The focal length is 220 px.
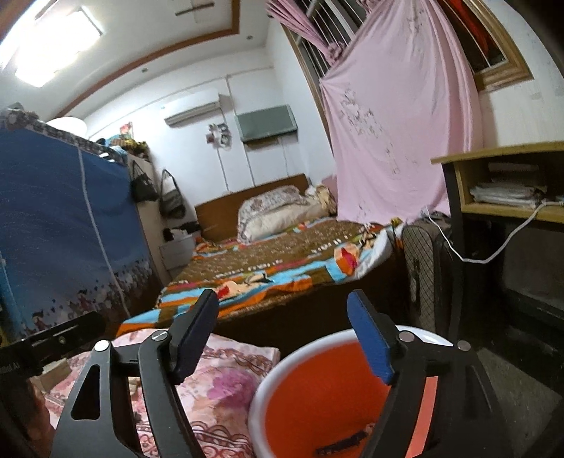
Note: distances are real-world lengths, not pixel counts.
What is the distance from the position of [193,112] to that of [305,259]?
249.3 cm

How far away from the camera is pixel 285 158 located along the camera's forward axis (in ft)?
8.75

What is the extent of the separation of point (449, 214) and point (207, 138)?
2.71 metres

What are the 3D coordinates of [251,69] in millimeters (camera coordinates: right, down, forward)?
(-410, -2392, 2438)

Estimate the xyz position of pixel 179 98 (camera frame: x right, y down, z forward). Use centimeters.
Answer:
(-139.5, -191.3, 235.0)

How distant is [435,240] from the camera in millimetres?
559

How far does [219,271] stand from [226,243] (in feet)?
3.44

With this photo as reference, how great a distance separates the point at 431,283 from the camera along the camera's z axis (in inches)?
23.15

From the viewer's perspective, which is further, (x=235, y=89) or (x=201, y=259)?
(x=235, y=89)

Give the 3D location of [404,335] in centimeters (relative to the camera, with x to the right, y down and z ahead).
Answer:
(5.1, 4.1, 7.1)

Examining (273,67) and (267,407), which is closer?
(267,407)

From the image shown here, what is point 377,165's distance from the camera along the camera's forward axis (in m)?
1.25

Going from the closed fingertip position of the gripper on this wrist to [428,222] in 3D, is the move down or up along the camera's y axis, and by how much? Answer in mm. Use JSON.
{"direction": "up", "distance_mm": 82}

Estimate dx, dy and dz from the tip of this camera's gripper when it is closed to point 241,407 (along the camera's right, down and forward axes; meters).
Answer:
(-0.046, 0.170, 0.067)

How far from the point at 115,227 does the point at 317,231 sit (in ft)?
5.05

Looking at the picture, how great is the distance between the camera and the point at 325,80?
57.57 inches

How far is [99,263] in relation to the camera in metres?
0.99

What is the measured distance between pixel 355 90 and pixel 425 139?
679 mm

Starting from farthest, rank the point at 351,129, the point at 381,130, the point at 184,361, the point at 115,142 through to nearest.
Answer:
the point at 115,142
the point at 351,129
the point at 381,130
the point at 184,361

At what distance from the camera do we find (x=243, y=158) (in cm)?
260.0

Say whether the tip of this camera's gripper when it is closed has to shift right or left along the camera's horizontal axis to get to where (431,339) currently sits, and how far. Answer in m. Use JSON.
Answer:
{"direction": "right", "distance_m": 0.212}

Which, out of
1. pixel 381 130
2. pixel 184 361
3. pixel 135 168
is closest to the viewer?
pixel 184 361

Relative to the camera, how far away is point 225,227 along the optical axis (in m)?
2.54

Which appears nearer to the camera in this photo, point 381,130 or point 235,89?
point 381,130

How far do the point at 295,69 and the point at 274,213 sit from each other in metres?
1.63

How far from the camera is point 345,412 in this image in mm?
293

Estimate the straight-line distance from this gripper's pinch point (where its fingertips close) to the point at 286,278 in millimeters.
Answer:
712
